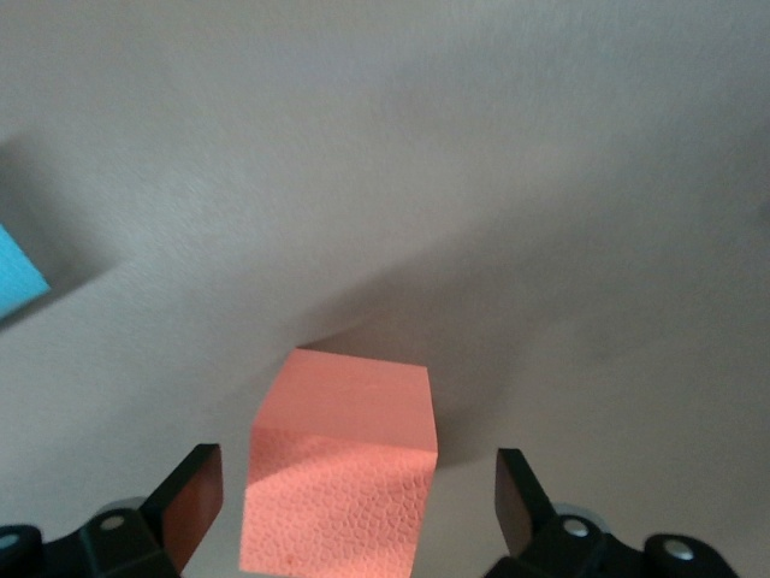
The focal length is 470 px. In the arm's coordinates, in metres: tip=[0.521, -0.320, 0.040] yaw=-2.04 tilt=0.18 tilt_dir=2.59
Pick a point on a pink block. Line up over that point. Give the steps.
Pink block: pixel (345, 450)
Spot straight below the gripper: (359, 470)
Gap right in the image: about -0.002 m
Gap up in the image: about 0.017 m
Image right, in the arm's axes = (cos(yaw), sin(yaw)) = (cos(-2.04), sin(-2.04)) = (-0.452, -0.892)
Image up, in the arm's axes = (-sin(yaw), cos(yaw)) = (0.892, -0.452)
Move = gap right * image right + gap up * image up = -0.002 * (-0.452, -0.892) + 0.017 * (0.892, -0.452) = (0.016, -0.006) m
New position = tip + move = (0.521, -0.320) + (0.016, -0.006) = (0.537, -0.326) m
Distance to move = sqrt(0.016^2 + (-0.006)^2) = 0.017 m
Lined up before the move (within 0.02 m)? 0.017 < 0.02, so yes
